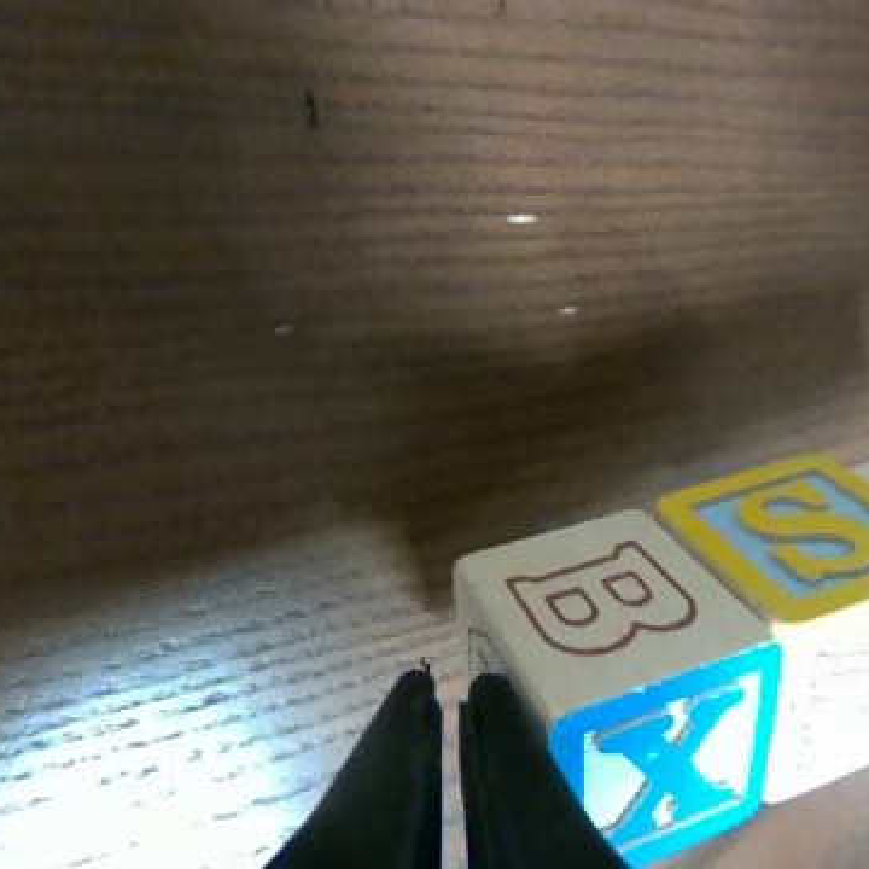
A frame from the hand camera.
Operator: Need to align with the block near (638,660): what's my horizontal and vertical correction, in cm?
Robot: I'd say 2.1 cm to the right and 1.3 cm up.
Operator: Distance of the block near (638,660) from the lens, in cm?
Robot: About 8.5 cm.
